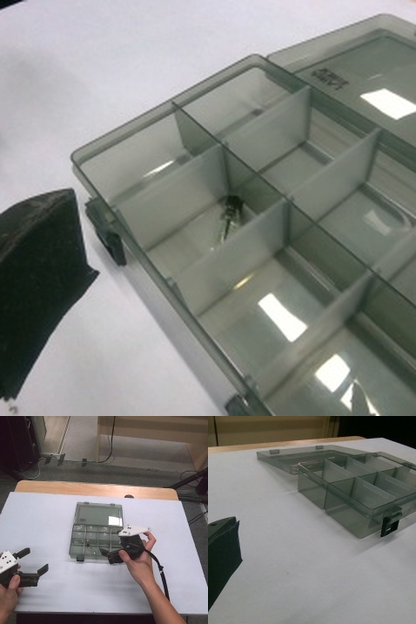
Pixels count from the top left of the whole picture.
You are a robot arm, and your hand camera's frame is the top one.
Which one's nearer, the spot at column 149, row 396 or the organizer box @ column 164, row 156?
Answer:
The spot at column 149, row 396
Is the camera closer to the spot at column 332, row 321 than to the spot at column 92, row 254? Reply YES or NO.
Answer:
YES
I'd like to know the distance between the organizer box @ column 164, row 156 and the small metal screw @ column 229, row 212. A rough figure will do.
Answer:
6 cm
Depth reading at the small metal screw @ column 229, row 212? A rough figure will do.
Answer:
21 cm
